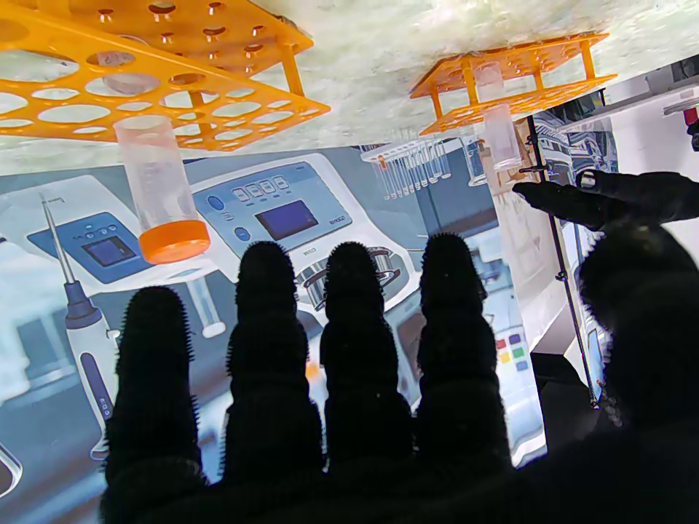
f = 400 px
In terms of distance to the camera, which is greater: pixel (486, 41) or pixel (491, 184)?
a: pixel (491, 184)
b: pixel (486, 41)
a
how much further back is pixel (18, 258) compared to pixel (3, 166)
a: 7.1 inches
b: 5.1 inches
b
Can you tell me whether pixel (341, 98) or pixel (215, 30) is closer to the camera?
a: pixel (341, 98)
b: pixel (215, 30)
b
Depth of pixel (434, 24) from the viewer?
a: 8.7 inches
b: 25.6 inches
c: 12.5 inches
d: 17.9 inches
c
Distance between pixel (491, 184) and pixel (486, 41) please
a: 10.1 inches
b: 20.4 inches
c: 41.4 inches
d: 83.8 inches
c
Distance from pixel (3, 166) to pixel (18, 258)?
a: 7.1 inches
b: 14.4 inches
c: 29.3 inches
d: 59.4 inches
a
